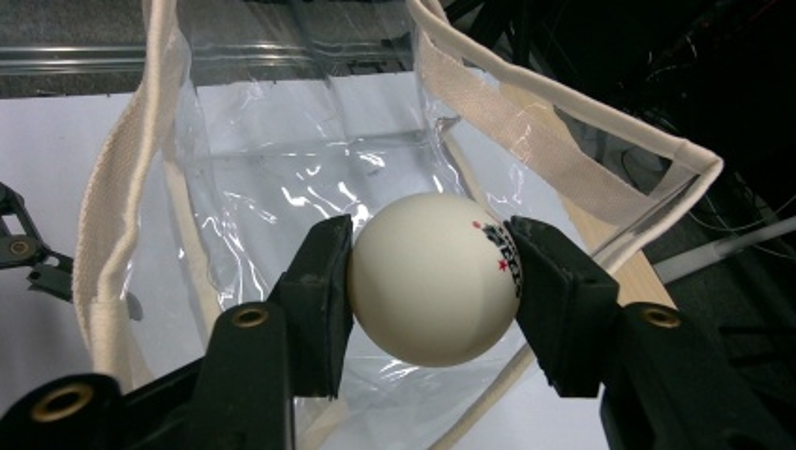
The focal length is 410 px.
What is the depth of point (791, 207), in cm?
136.8
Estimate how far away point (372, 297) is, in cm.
8.3
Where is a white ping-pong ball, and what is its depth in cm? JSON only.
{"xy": [430, 276], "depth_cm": 7.8}
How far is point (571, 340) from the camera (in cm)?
7.3
